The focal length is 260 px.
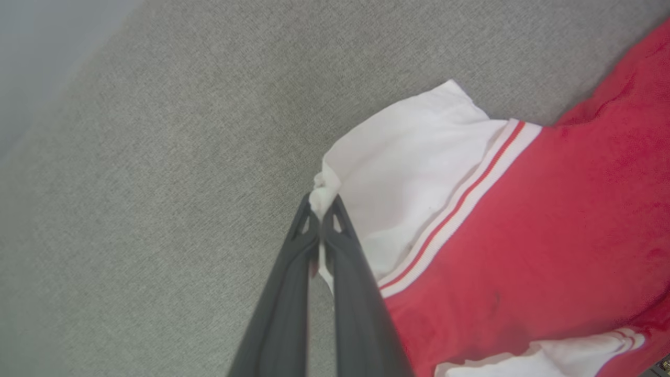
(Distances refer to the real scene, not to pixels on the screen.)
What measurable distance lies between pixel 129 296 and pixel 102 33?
18.4cm

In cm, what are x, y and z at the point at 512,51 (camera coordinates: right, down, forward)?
(10.7, -7.8, 15.2)

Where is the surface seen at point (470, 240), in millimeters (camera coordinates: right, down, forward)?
(85, 38, 160)

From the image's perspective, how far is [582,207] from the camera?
0.515 ft

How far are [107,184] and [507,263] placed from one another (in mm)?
272

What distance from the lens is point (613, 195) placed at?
0.508 ft

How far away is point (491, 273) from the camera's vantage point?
6.42 inches

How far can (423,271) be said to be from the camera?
158 millimetres

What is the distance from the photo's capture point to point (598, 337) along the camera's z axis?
0.517ft

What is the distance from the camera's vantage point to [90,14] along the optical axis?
0.554ft

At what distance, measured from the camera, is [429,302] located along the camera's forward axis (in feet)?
0.524

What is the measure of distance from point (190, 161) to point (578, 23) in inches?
10.19

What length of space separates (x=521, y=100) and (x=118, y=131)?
0.855 feet

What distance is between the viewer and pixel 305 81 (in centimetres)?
15.7

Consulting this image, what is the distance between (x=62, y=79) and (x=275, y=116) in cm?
16.1

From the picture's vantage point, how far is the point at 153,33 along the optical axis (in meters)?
0.162

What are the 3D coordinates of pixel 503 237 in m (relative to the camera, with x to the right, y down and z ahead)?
(0.106, 0.037, 0.161)

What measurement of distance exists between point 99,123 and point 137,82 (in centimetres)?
4.0
